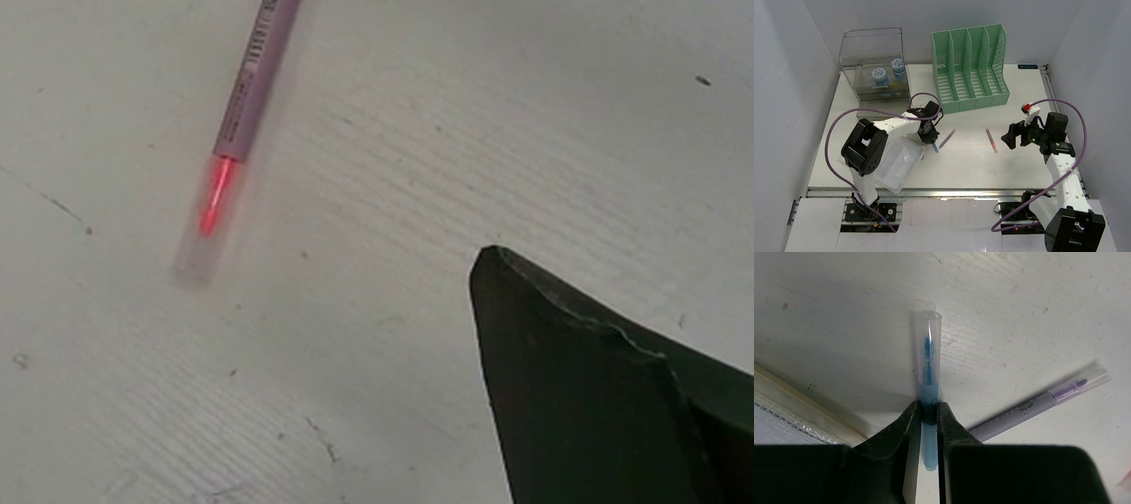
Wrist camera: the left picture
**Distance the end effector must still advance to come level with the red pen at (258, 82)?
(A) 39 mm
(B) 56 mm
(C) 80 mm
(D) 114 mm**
(D) 114 mm

